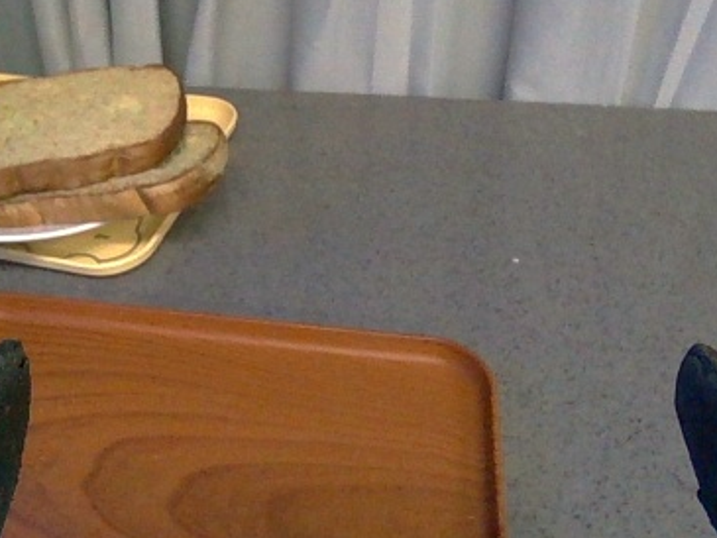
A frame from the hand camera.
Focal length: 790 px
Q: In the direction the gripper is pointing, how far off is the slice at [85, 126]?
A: around 35.8 cm
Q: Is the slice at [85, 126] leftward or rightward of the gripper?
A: left
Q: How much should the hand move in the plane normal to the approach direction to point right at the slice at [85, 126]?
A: 13.4 cm left and 13.7 cm down
